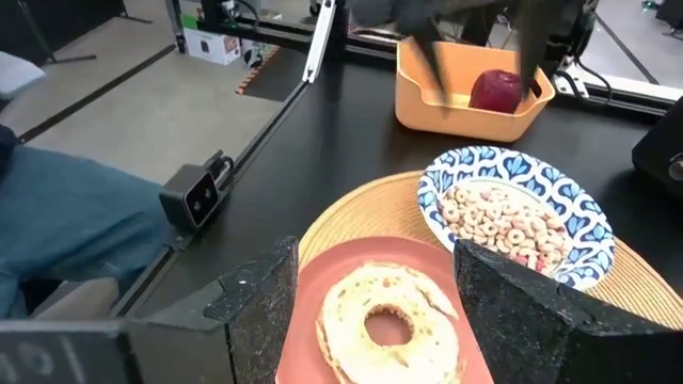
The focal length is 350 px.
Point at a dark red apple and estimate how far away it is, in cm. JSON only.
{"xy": [493, 91], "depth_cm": 45.3}
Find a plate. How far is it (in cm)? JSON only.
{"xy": [342, 261], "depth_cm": 30.9}
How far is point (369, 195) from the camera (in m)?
0.388
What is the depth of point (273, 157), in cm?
42.7
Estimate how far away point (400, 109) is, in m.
0.477
